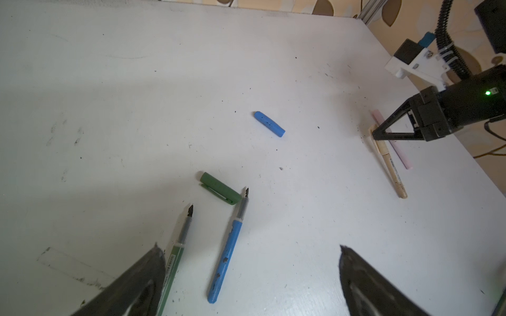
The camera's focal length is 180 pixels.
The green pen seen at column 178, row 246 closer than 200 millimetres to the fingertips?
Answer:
yep
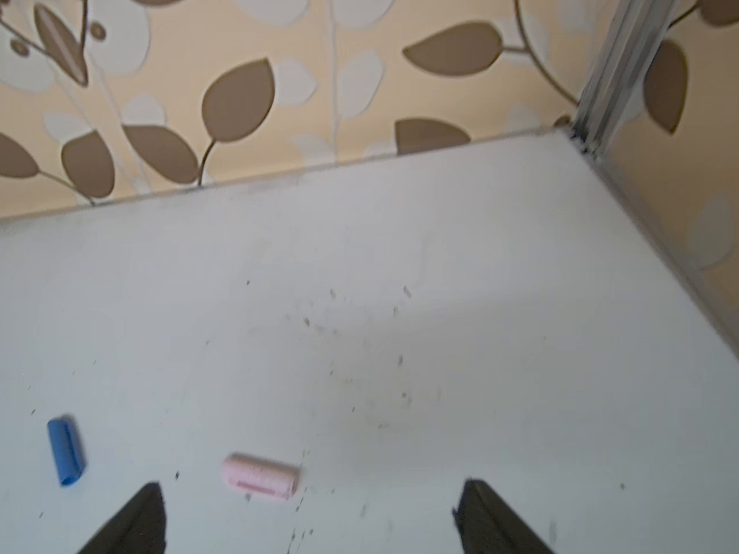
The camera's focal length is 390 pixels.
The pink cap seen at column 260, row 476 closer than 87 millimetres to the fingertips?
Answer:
nope
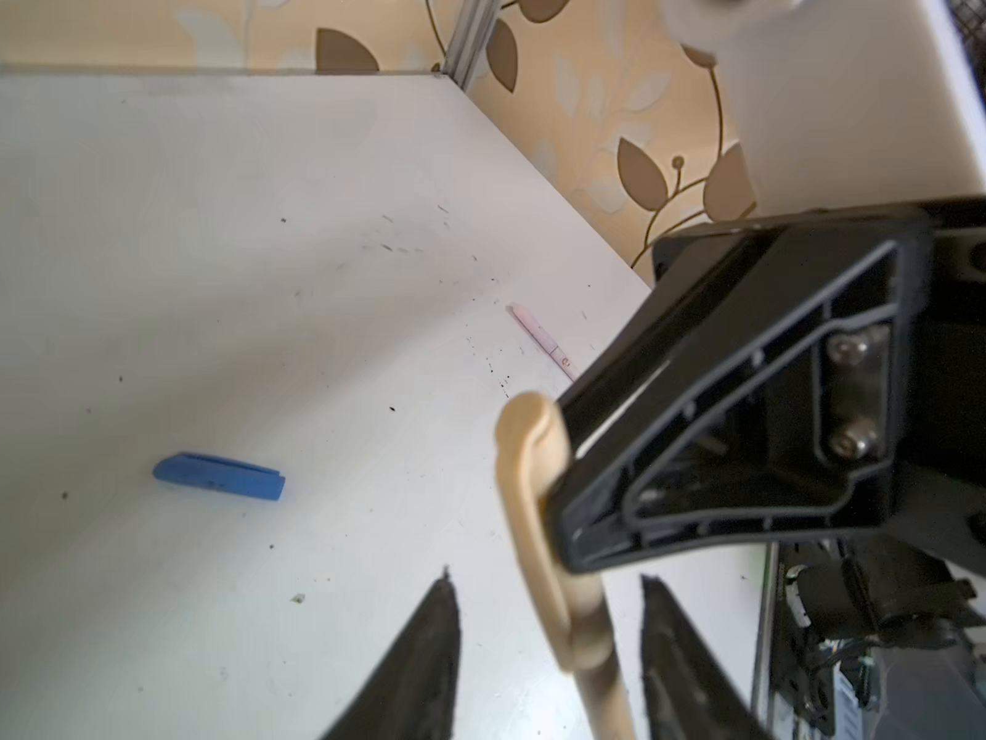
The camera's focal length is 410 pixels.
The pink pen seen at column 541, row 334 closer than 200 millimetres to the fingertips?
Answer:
nope
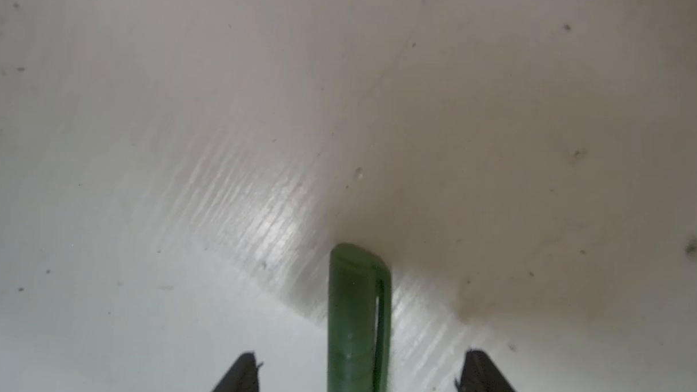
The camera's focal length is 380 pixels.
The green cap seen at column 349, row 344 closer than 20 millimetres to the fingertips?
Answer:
yep
